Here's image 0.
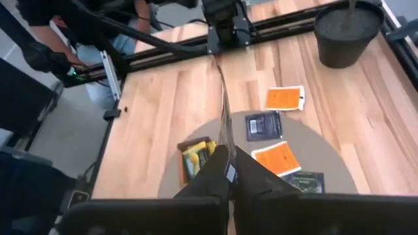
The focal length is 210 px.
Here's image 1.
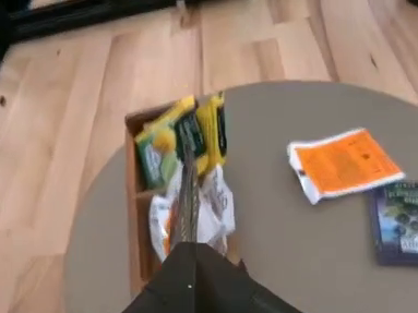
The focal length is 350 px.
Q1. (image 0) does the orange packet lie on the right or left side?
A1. right

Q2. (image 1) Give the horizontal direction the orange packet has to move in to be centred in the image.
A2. left

